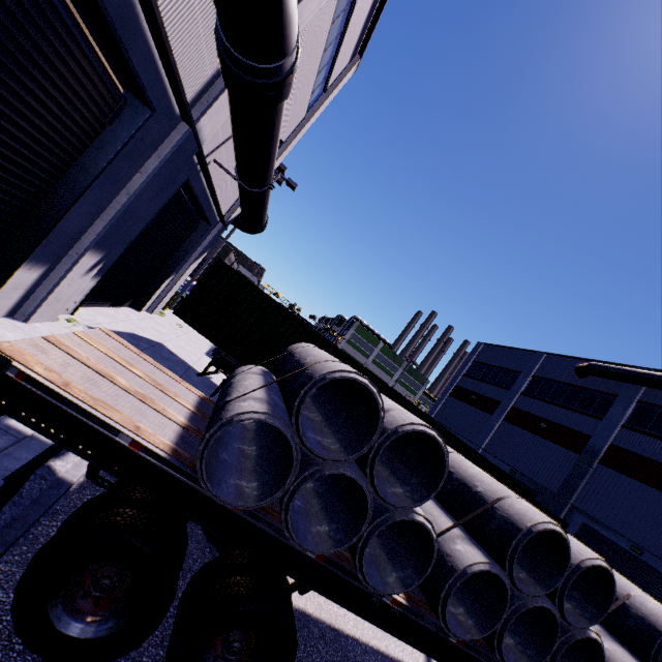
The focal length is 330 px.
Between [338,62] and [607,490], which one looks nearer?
[338,62]

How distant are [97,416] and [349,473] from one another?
2154 millimetres

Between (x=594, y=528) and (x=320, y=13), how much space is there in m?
26.4

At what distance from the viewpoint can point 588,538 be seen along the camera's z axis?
18.7 m

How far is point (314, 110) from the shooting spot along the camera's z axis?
48.9 feet

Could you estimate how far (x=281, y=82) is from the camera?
16.1 feet

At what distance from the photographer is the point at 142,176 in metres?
6.44

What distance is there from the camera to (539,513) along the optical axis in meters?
3.81

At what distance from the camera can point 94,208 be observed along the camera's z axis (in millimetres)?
6008

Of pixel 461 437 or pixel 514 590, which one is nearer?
pixel 514 590

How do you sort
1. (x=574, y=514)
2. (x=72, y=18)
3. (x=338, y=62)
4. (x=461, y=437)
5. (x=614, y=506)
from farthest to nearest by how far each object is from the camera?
(x=461, y=437) > (x=574, y=514) > (x=614, y=506) > (x=338, y=62) > (x=72, y=18)

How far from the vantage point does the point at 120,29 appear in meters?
4.03

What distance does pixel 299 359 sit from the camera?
155 inches

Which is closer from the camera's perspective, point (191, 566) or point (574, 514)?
point (191, 566)

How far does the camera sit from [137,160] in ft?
20.1

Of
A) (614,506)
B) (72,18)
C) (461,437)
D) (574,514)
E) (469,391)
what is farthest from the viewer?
(469,391)

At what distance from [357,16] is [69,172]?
11.6m

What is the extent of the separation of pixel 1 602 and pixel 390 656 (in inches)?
207

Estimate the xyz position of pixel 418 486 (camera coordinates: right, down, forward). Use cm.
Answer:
(91, 161, 343)

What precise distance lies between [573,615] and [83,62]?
30.1ft

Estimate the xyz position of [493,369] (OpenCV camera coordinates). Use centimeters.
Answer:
(1620, 386, 3291)

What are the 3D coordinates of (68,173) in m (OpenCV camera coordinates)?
(-4.19, -2.52, 5.29)

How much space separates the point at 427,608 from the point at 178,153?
8515 mm
